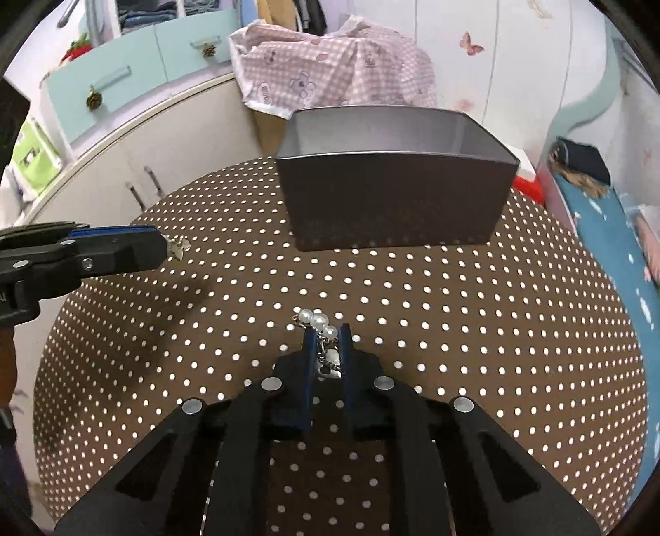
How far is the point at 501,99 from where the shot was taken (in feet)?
2.700

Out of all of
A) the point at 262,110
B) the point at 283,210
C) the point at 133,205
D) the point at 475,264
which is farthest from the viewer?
the point at 262,110

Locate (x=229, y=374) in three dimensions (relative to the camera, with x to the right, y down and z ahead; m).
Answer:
(-0.051, 0.053, 0.121)

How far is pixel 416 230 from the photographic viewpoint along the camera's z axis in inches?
6.01

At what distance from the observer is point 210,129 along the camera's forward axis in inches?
26.45

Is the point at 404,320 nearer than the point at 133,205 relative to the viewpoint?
Yes

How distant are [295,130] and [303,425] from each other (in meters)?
0.184

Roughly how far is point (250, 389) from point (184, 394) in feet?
0.242

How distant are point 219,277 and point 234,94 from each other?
844 mm

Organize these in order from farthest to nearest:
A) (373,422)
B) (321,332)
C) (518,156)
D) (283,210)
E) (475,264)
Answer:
(518,156) → (283,210) → (475,264) → (321,332) → (373,422)

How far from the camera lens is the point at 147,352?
130 mm

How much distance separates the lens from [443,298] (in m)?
0.138

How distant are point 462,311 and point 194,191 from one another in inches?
10.55

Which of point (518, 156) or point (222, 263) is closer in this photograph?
point (222, 263)

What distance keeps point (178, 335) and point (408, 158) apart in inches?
6.53

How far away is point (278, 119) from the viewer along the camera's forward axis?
76.8 cm

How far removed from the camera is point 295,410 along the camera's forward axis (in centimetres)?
6.9

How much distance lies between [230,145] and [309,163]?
0.837 meters

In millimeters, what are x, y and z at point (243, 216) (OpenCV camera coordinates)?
(-68, -48, 200)

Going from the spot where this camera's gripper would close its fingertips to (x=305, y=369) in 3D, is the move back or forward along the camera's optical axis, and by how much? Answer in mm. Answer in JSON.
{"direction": "back", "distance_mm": 42}

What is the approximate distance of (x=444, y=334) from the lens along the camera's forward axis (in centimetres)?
12.4

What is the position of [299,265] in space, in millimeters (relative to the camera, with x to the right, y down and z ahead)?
(-17, -6, 162)

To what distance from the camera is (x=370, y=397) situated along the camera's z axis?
7.4 cm

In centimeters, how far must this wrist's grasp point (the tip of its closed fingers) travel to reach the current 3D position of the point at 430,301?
6.4

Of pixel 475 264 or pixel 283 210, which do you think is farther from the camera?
pixel 283 210

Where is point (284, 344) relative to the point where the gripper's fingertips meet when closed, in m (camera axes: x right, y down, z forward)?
(-0.023, 0.000, 0.001)

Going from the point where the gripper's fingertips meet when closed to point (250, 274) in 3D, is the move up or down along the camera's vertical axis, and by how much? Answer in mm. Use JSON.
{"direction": "up", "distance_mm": 36}
